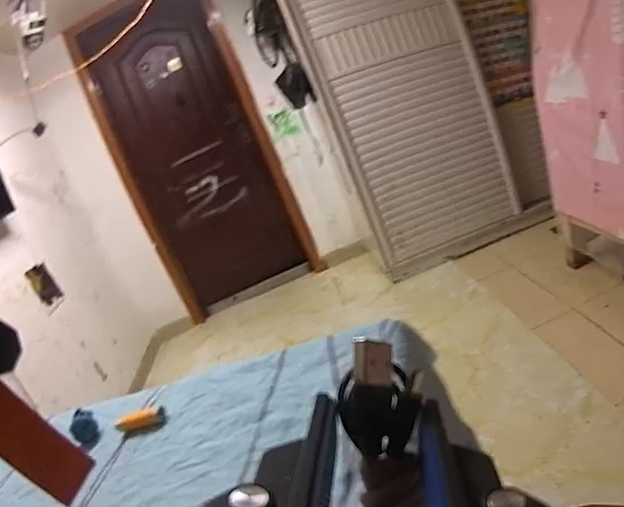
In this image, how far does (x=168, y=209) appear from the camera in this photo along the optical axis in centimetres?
275.2

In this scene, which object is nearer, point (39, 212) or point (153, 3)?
point (39, 212)

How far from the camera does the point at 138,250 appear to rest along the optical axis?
2.74 meters

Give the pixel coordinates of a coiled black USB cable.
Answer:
[378, 402]

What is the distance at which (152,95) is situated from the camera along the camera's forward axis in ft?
8.51

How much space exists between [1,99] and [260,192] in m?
1.65

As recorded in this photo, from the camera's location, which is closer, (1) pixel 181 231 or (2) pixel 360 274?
(2) pixel 360 274

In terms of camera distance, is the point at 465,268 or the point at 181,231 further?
the point at 181,231

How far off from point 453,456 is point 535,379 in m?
1.39

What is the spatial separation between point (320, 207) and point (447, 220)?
0.84m

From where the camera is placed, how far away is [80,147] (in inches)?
99.45

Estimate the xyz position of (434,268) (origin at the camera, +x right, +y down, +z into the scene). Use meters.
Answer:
(0.608, 0.072, 2.253)

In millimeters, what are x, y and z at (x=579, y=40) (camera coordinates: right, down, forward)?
(847, -737, 1233)

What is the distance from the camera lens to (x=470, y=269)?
207.8cm

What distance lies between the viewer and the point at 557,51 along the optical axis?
136.4cm

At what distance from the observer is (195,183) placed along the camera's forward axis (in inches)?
108.20

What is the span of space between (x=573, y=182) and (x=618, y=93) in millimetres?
421

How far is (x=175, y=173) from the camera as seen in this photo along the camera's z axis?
271.5 cm
